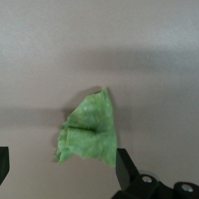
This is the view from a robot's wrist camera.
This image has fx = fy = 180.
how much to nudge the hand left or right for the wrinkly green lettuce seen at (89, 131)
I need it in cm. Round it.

Right by 3 cm.

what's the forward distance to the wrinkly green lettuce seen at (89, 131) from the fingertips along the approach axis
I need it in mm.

95 mm.

